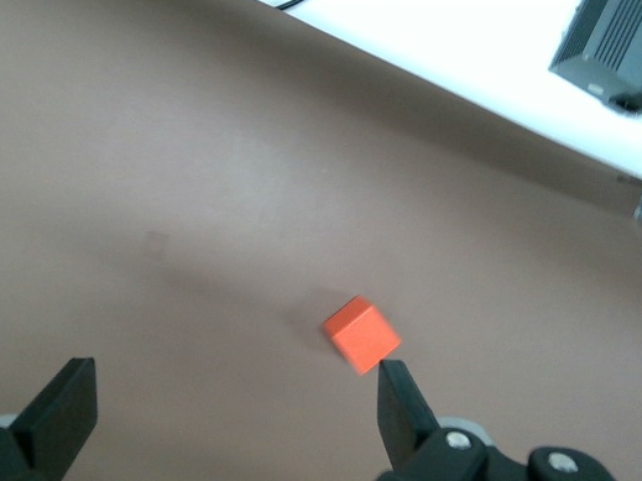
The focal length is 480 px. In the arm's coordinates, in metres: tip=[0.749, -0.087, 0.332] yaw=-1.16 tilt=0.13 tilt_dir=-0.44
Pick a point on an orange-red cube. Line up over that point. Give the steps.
Orange-red cube: pixel (359, 332)
Spot straight below the gripper: (228, 248)
Offset right in the picture ≈ 0.127 m
Offset up in the picture ≈ -0.080 m
Picture right, in the arm's axes = (cos(yaw), sin(yaw)) = (cos(-1.16), sin(-1.16)) = (0.399, -0.917)
Picture up, in the arm's axes = (-sin(yaw), cos(yaw)) = (0.917, 0.399)
Move = offset right · picture right + offset up · picture up = 0.127 · (0.399, -0.917) + (-0.080) · (0.917, 0.399) = (-0.023, -0.148) m
Goal = tip + move = (0.749, -0.087) + (-0.023, -0.148) = (0.726, -0.235) m
Length of the move = √((-0.023)² + (-0.148)²) = 0.150 m
Already lined up (within 0.02 m)? 0.150 ≥ 0.02, so no
